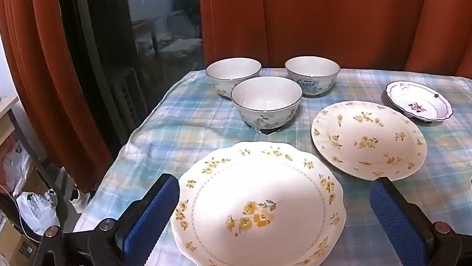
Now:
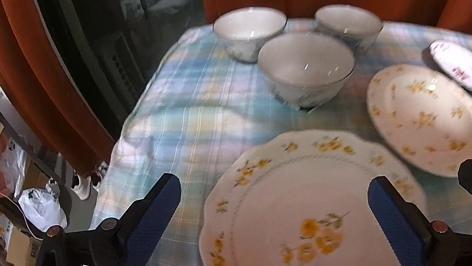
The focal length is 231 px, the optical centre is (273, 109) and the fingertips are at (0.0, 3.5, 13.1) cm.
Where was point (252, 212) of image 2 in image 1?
[211, 192]
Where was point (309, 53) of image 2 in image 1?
[269, 89]
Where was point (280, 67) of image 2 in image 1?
[247, 99]
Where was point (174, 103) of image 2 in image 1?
[171, 123]
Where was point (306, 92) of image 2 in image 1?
[261, 116]
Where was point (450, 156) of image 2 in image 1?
[382, 167]
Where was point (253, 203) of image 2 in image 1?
[213, 187]
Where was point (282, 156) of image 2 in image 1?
[239, 157]
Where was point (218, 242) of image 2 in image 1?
[183, 205]
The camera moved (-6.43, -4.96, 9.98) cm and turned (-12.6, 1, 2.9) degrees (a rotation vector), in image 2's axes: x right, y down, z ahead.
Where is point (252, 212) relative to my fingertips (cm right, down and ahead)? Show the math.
Match in image 1: (211, 192)
Lens distortion: small
With the camera's turn undone = (211, 192) rotated by (12.6, -1, -2.9) degrees = (213, 141)
Parallax in y = 141 - 212 = -71 px
Pixels from centre = 141 - 109 = 32 px
Depth = (focal length * move down - pixels from centre * move ahead) / parallax = (231 * (-4.96) - 32 * 9.98) / (-71) = (-1145.76 - 319.36) / (-71) = -1465.12 / (-71) = 20.6 cm
Right of the camera: about -2.0 cm
Down from the camera: about 10.0 cm
Offset = (right, down, depth) - fingertips = (-2.0, 10.0, 20.6) - (0.0, 3.5, 13.1) = (-2.0, 6.5, 7.5) cm
Between the fingers? no
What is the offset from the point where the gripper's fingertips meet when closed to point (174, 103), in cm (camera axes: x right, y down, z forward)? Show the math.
Match in image 1: (171, 123)
Lens distortion: too large to triangulate
Depth by eye: about 33.1 cm
Right of the camera: about -15.1 cm
Down from the camera: about -0.9 cm
Offset = (right, down, depth) - fingertips = (-15.1, -0.9, 33.1) - (0.0, 3.5, 13.1) = (-15.1, -4.4, 20.0) cm
Between the fingers? no
